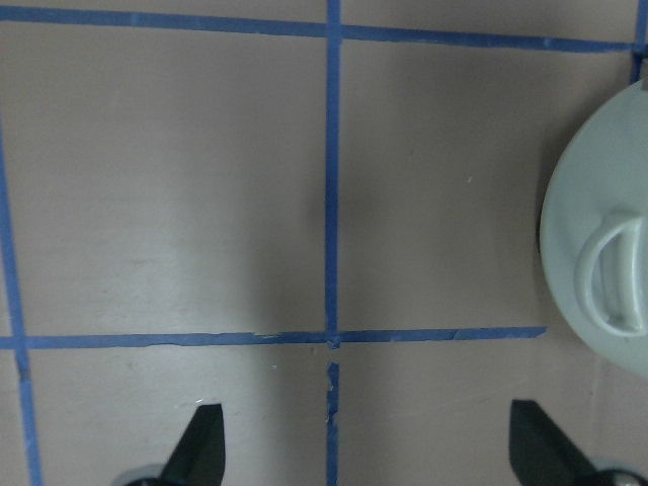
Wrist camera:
60 centimetres — is point (225, 278) closer than that to the camera? (Y/N)
Answer:
Y
Give me the range from the camera to point (461, 335). No need to be exact. Tell me briefly.
Answer:
Point (461, 335) has a depth from the camera of 45 centimetres.
What's the distance from my viewpoint to point (1, 111)? No need to be exact. Use a full sentence.
Answer:
The distance between the camera and point (1, 111) comes out to 37 centimetres.
What is the true 3D distance from point (1, 111) to point (234, 197)? No need to be exact. Use a full sentence.
Answer:
Taking depth into account, point (1, 111) and point (234, 197) are 19 centimetres apart.
What's the straight distance from point (368, 189) over to point (225, 278)? No need to be exact. Tell me briefly.
Answer:
The straight-line distance between point (368, 189) and point (225, 278) is 15 centimetres.
Could you work out the distance between point (461, 335) and point (106, 297)? No need to be exact. Use a full sentence.
Answer:
The real-world distance between point (461, 335) and point (106, 297) is approximately 33 centimetres.
Let me know whether point (579, 235) is farther from the camera than 90 centimetres. (Y/N)
Answer:
N
